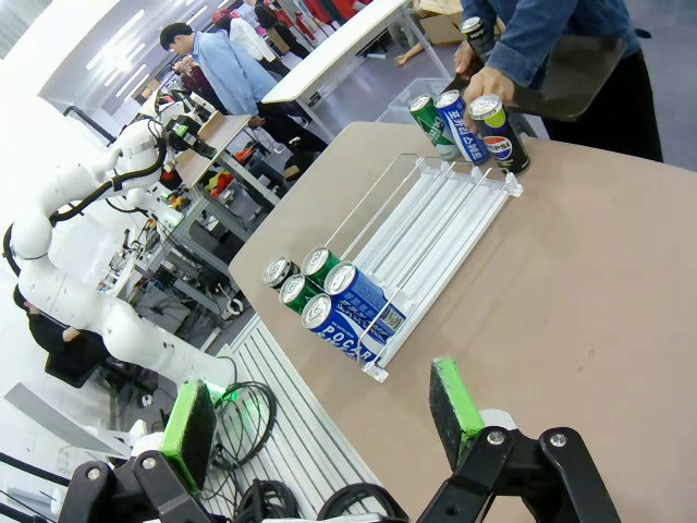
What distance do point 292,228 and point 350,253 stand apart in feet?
0.900

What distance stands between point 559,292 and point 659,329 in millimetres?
145

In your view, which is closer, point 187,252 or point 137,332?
point 137,332

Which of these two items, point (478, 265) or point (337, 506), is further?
point (337, 506)

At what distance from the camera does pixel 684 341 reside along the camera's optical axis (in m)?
0.318

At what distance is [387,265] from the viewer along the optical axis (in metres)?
0.691

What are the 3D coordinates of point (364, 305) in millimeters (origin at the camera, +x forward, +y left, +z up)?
(529, -20, -47)

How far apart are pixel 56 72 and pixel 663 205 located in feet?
15.900

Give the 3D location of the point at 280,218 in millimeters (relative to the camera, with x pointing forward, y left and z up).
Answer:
(1099, 193, 146)

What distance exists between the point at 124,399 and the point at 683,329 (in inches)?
158.51

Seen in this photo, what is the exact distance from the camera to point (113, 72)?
13.785 ft

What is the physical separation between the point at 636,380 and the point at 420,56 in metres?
3.565

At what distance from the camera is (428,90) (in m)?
2.595

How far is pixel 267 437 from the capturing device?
2.800 feet

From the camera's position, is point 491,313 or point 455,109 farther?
point 455,109

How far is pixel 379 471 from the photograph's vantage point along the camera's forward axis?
0.481 m

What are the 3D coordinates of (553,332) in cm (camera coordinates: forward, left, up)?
(43.9, -25.0, -7.6)

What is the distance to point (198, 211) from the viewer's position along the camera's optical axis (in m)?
2.477

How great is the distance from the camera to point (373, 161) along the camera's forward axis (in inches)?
37.18

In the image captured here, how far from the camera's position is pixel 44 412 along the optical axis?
804 mm

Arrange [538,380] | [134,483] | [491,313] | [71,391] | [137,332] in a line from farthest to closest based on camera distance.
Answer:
1. [71,391]
2. [137,332]
3. [491,313]
4. [538,380]
5. [134,483]

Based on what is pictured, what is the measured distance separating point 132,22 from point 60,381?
166.27 inches

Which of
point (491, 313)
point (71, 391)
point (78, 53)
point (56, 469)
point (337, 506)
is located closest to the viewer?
point (491, 313)
